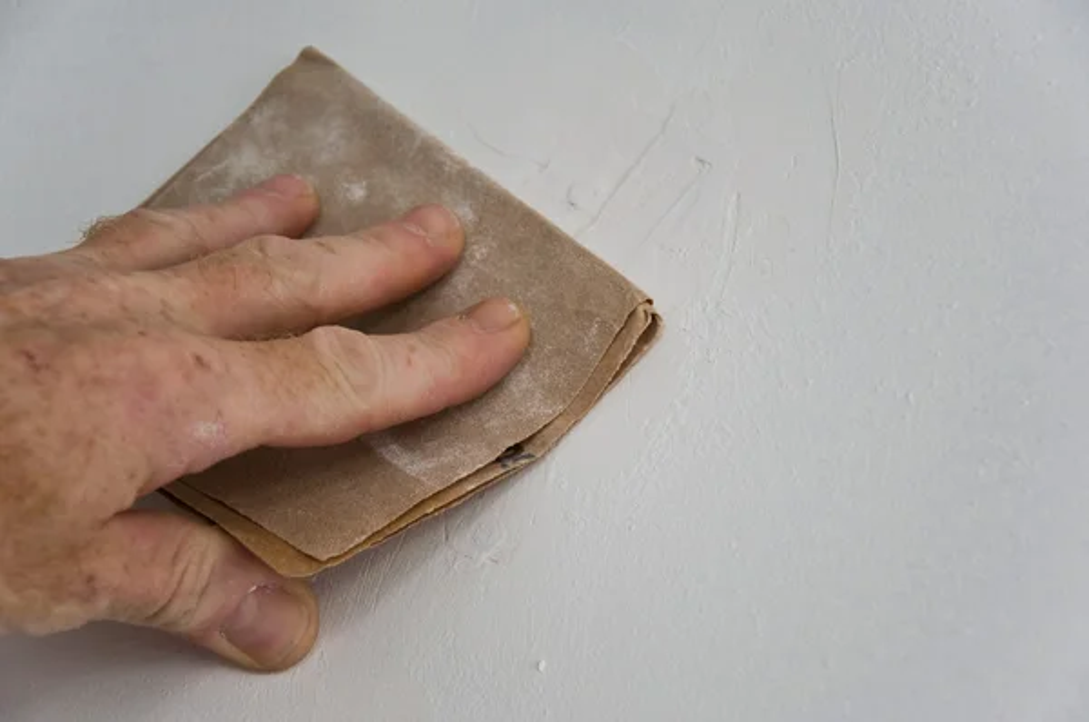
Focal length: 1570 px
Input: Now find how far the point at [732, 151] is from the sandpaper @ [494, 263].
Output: The sandpaper @ [494, 263] and the point at [732, 151] sit about 6.9 centimeters from each other.
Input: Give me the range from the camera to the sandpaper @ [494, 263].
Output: The camera is separated from the sandpaper @ [494, 263] by 40.0 centimeters.
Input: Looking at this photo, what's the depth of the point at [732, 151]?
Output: The scene depth at the point at [732, 151] is 40.7 centimeters.
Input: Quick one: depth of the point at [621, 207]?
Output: In this image, the depth of the point at [621, 207] is roughly 41.3 centimeters.
